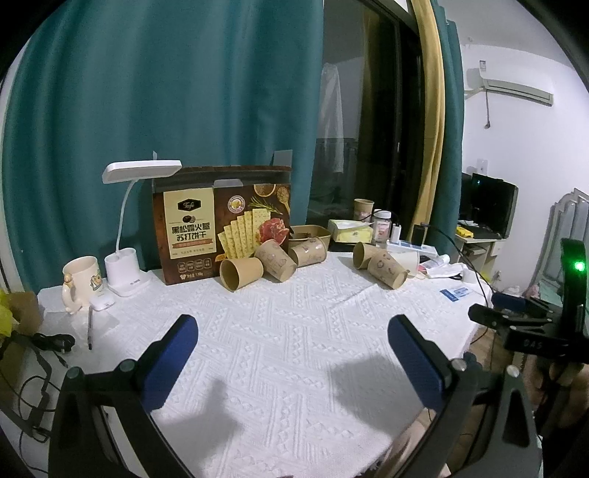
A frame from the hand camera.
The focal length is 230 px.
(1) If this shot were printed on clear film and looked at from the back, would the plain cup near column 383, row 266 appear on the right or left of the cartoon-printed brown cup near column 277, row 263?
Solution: Left.
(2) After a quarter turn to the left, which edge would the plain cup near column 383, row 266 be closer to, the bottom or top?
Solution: Top.
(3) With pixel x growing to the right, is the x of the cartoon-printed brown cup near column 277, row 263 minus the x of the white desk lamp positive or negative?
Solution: Positive.
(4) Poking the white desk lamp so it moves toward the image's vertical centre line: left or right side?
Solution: Left.
